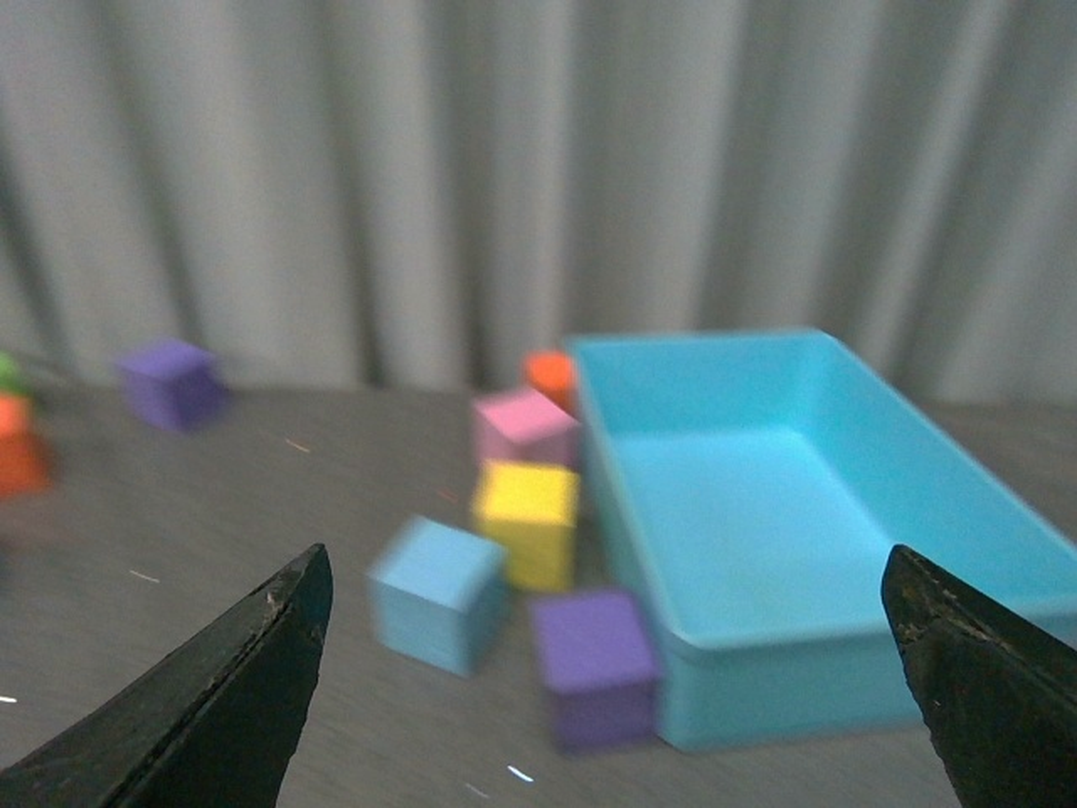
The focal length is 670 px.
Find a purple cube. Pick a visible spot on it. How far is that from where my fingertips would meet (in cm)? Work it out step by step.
Where the fingertips would meet: pixel (592, 562), depth ~ 10.0 cm
Purple cube: pixel (596, 655), depth ~ 34.8 cm
Ahead = object depth - fingertip depth = 34.8 - 10.0 = 24.8 cm
Right of the fingertips ~ 2.2 cm
Down from the fingertips ~ 10.4 cm
Straight-line distance = sqrt(ahead**2 + right**2 + down**2) = sqrt(24.8**2 + 2.2**2 + 10.4**2) = 27.0 cm
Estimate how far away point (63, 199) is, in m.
0.591
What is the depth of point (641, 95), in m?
0.621
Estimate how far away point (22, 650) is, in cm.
41.5
